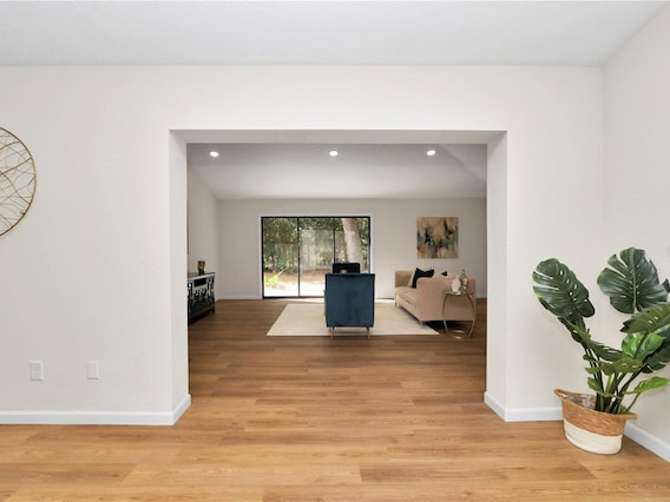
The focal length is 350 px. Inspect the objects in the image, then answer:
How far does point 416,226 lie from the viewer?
29.6ft

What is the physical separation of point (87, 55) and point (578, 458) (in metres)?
3.89

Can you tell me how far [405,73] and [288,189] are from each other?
6.10 m

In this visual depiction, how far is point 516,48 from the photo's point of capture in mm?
2289

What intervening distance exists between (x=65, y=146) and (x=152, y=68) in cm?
80

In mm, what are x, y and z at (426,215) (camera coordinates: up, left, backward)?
(914, -2324, -9048)

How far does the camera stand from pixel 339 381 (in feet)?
10.7

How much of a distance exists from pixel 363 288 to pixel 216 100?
3.19 meters

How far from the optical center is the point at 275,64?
95.6 inches

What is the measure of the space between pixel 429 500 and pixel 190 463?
4.24 ft

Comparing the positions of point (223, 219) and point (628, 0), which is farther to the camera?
point (223, 219)

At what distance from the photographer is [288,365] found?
369cm

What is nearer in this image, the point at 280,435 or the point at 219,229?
the point at 280,435

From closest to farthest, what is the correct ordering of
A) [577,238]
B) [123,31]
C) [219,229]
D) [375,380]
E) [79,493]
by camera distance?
[79,493]
[123,31]
[577,238]
[375,380]
[219,229]

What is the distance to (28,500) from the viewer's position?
1692 mm

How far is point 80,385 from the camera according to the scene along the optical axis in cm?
244

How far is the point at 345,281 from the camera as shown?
4.91 metres

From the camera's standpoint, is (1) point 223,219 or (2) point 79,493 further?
(1) point 223,219

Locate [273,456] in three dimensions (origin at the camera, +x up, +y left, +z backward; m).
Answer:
(-1.19, 0.36, -2.04)

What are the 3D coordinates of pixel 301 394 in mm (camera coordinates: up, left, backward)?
(-1191, 280, -2944)

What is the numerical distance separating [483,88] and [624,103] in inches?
34.1

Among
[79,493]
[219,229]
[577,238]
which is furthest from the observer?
[219,229]

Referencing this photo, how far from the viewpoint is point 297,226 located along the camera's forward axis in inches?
358
